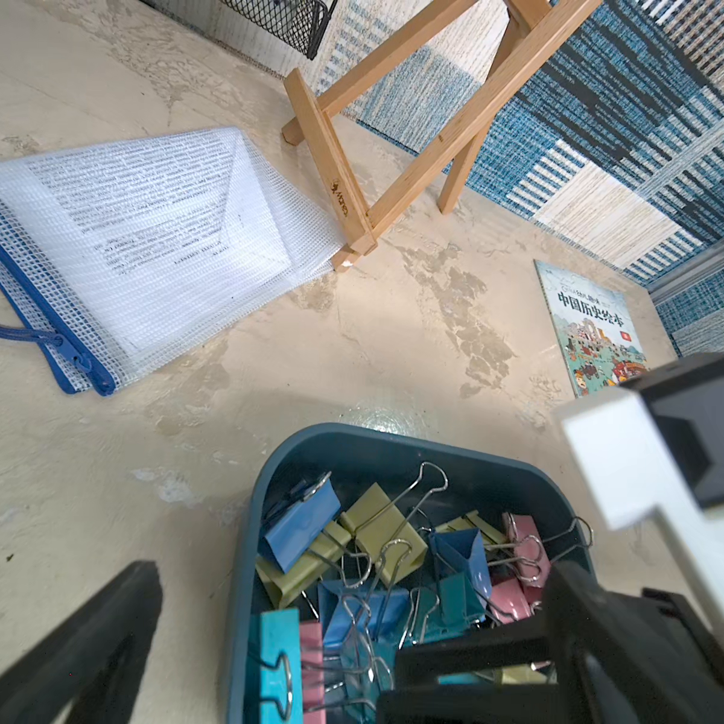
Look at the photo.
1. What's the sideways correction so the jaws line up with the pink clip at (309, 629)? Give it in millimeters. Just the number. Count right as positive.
-25
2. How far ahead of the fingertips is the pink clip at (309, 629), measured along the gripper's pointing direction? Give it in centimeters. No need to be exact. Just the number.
6
